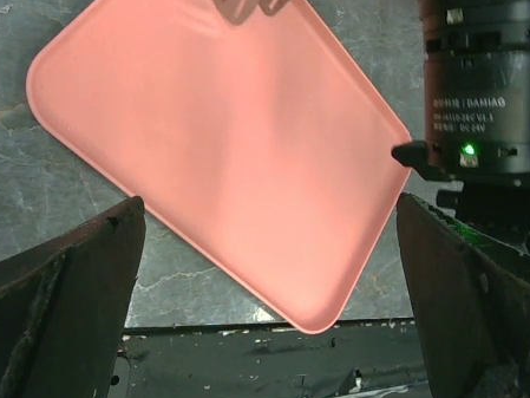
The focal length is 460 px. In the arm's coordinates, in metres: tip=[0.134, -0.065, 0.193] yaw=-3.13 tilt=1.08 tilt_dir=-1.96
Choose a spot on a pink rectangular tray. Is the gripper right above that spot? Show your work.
Pink rectangular tray: at (250, 134)
Going straight down, the gripper lands at: (103, 200)
Error right in the image: about 0.113 m
Error up in the image: about 0.050 m
Image right, in the arm's axes = (cos(yaw), sin(yaw)) = (cos(-3.13), sin(-3.13)) = (-1.000, -0.012)
Image up, in the arm's axes = (-sin(yaw), cos(yaw)) = (0.012, -1.000)
Move = error right * image right + error up * image up = 0.113 * (-1.000, -0.012) + 0.050 * (0.012, -1.000) = (-0.112, -0.051) m
Target = tip + move = (0.134, -0.065) + (-0.112, -0.051) = (0.022, -0.116) m
Length of the move = sqrt((-0.112)^2 + (-0.051)^2) = 0.123 m
Lined up (within 0.02 m)? 0.123 >= 0.02, so no
